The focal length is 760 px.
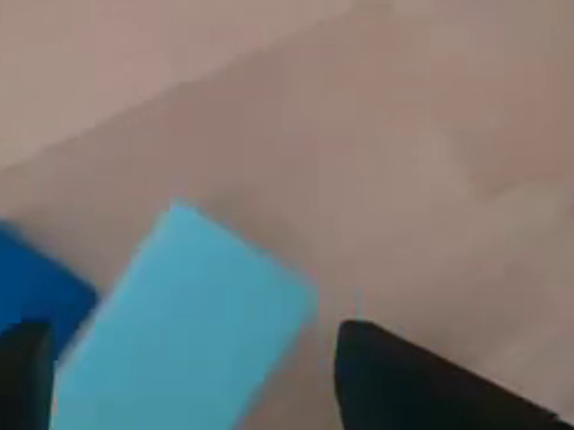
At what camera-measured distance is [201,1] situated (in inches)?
6.08

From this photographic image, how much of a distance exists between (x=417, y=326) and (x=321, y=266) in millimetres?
22

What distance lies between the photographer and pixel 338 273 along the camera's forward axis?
15.5 centimetres

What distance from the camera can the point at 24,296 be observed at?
0.442 ft

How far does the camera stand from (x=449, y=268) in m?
0.156

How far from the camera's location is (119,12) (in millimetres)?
154

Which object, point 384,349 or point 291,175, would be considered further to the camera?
point 291,175

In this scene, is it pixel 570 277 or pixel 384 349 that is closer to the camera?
pixel 384 349

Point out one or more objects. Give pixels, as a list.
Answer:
- light cyan block [168,387]

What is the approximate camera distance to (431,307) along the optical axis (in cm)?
15.6

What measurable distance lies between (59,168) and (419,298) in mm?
78

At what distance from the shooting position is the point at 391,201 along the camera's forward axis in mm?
156

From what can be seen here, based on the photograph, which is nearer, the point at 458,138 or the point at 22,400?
the point at 22,400

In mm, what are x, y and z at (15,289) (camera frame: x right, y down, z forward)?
(-51, 14, 134)

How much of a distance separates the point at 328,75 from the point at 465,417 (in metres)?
0.092

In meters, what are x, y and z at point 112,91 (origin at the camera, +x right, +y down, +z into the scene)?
(-0.037, -0.026, 0.153)

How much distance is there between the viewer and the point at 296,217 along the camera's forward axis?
0.507 feet

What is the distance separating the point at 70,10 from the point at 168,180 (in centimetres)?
4.2
